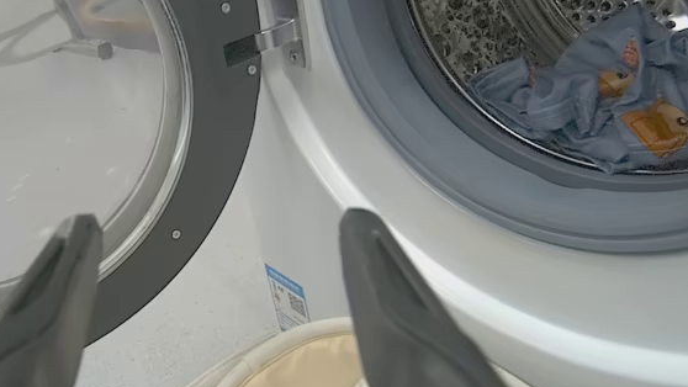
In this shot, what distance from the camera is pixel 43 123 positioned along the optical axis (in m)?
0.421

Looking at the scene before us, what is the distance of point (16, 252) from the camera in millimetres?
444

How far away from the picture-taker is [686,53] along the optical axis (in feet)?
1.580

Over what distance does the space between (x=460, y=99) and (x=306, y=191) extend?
0.167 meters

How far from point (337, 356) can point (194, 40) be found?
315 millimetres

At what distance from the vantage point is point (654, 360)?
0.435 m

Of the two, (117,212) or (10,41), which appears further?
(117,212)

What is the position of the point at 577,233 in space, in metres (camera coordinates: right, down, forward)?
(0.151, 0.026, 0.443)

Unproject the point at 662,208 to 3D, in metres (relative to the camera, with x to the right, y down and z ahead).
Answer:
(0.182, 0.008, 0.396)

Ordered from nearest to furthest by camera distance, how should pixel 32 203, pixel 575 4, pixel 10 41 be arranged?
pixel 10 41 < pixel 32 203 < pixel 575 4

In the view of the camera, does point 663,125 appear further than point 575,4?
No

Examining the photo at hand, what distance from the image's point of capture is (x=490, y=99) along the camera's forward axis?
0.559 meters

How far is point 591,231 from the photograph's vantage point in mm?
435

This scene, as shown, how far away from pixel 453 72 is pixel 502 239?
0.522 ft

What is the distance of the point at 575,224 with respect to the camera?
1.448ft

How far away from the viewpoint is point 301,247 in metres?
0.662

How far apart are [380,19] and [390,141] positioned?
10.1 centimetres

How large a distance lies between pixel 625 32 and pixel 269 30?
0.272 m

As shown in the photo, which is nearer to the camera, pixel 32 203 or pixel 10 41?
pixel 10 41

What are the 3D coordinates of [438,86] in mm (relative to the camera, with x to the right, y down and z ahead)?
(79, -93, 547)

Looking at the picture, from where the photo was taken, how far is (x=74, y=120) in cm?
43.3

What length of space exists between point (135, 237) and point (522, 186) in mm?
308

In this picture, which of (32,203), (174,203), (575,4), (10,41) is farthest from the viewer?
(575,4)
